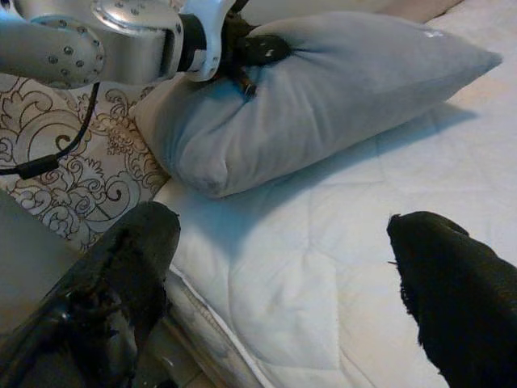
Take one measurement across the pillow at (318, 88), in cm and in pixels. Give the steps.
True size ≈ 15.1 cm
Opposite edges: (287, 20), (345, 148)
Size in the image = sqrt((345 - 287)^2 + (148 - 20)^2) = 141 px
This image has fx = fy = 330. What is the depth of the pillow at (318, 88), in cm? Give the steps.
Distance = focal length * true size / size in the image = 330 * 15.1 / 141 = 35.3 cm
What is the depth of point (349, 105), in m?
0.330
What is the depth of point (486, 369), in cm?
6.2
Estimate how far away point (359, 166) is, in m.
0.409
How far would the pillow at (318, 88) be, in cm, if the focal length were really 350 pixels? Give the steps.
Distance = focal length * true size / size in the image = 350 * 15.1 / 141 = 37.5 cm
